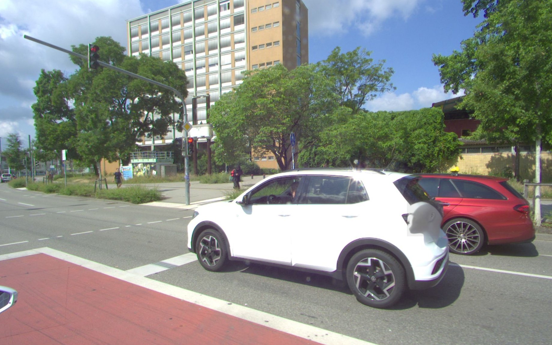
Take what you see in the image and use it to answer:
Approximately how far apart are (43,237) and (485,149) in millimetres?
28032

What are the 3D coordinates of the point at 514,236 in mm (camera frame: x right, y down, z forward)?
(4174, 1071, 5102)

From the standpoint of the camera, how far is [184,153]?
156ft

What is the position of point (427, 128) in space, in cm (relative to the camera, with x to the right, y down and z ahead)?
(1266, -356, 2452)

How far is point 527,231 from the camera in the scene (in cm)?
504

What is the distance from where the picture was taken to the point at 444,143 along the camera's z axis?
79.3 ft

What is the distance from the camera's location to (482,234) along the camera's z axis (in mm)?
5272

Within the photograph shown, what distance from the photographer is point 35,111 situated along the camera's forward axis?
44.2 m

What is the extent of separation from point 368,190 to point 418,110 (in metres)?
25.0

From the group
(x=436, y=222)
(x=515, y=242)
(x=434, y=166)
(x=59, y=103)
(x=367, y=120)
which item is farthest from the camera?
(x=59, y=103)

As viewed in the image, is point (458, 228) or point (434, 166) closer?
point (458, 228)

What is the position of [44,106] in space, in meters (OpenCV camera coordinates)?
(-32.02, -8.77, 41.44)

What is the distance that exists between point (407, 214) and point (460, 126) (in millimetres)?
49702

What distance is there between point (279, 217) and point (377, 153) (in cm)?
1938

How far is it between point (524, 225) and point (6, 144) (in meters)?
53.2

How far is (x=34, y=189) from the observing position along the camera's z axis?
91.6 feet

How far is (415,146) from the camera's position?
20.0m

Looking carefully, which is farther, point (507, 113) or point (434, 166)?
point (434, 166)

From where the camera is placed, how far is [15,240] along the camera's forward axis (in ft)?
23.0

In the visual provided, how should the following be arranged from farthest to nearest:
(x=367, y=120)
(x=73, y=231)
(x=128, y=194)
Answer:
(x=367, y=120), (x=128, y=194), (x=73, y=231)

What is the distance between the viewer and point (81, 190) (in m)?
20.4

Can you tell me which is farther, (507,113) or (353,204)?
(507,113)

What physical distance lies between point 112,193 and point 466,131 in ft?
174
